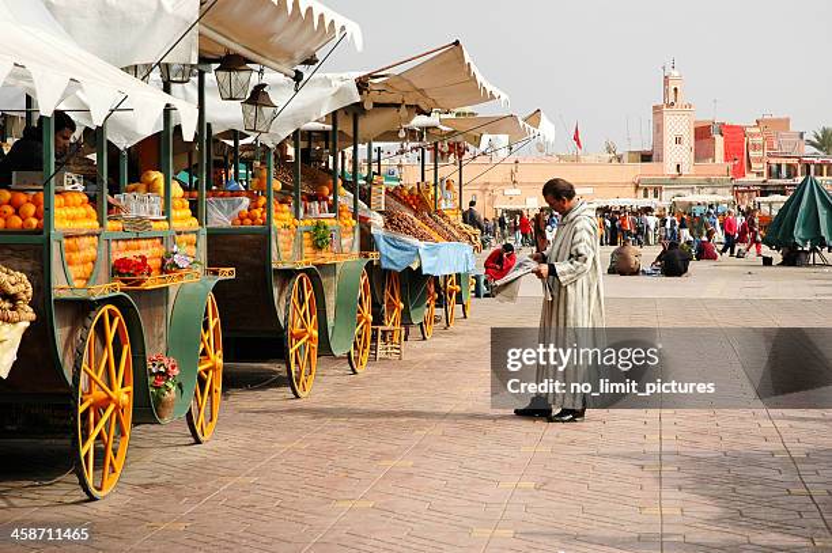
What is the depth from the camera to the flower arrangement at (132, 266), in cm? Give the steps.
Opposite edges: (112, 269), (151, 266)
True span across the view: about 19.7 cm
Apparent span = sqrt((151 - 112)^2 + (269 - 266)^2) = 39 px
Focal length: about 1500 px
Depth = focal length * true span / apparent span = 1500 * 19.7 / 39 = 757.7 cm
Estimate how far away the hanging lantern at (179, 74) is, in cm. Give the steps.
Opposite edges: (159, 70), (194, 72)
True span across the view: about 25.4 cm
Apparent span = sqrt((194 - 159)^2 + (72 - 70)^2) = 35 px
Depth = focal length * true span / apparent span = 1500 * 25.4 / 35 = 1088.6 cm
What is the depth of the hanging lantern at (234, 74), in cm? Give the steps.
Opposite edges: (233, 53), (233, 101)
True span across the view: about 33.0 cm
Apparent span = 101 - 53 = 48 px
Depth = focal length * true span / apparent span = 1500 * 33.0 / 48 = 1031.2 cm
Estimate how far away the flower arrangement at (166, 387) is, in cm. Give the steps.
Opposite edges: (161, 353), (167, 421)
True span across the view: about 35.6 cm
Apparent span = sqrt((167 - 161)^2 + (421 - 353)^2) = 68 px
Depth = focal length * true span / apparent span = 1500 * 35.6 / 68 = 785.3 cm
